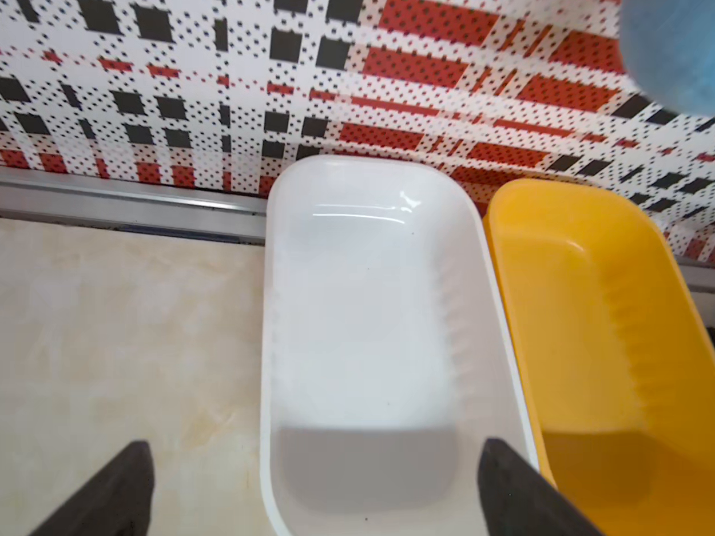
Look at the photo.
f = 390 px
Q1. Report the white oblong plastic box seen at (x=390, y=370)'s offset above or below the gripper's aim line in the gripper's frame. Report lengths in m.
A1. Down 0.130 meters

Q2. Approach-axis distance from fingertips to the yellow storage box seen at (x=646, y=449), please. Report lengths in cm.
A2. 14.1 centimeters

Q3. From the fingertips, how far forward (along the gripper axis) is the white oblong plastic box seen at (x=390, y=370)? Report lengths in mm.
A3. 161 millimeters

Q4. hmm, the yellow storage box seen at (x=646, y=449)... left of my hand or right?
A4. Right

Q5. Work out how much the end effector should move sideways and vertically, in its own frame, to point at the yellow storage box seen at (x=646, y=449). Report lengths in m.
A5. Right 0.267 meters, down 0.189 meters

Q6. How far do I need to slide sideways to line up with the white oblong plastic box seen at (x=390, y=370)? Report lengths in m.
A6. Right 0.061 meters

